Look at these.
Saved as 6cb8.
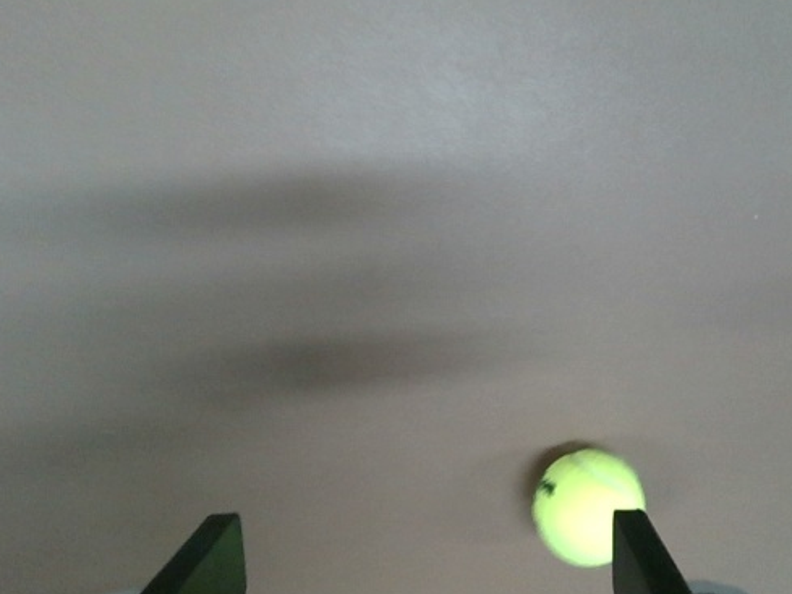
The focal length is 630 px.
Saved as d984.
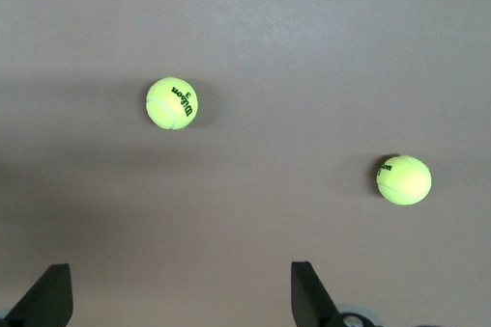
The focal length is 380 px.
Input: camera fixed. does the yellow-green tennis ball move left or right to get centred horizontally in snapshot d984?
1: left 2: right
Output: 2
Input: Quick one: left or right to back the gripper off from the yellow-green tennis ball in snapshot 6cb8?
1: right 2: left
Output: 2
